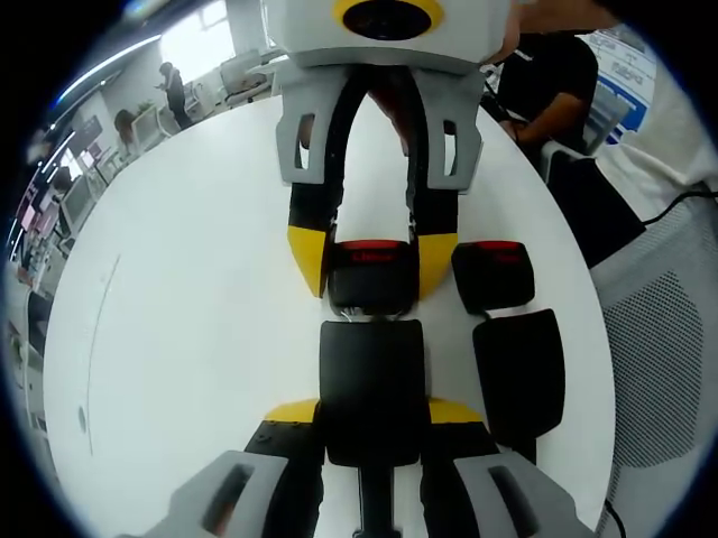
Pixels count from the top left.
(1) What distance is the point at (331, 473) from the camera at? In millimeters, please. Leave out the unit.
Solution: 105
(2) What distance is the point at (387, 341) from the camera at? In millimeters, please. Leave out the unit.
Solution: 104
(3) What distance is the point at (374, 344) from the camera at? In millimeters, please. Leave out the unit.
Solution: 103
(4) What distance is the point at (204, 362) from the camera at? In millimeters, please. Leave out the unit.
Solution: 130
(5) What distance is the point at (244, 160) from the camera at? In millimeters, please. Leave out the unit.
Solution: 238
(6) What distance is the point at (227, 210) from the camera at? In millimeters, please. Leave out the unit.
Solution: 197
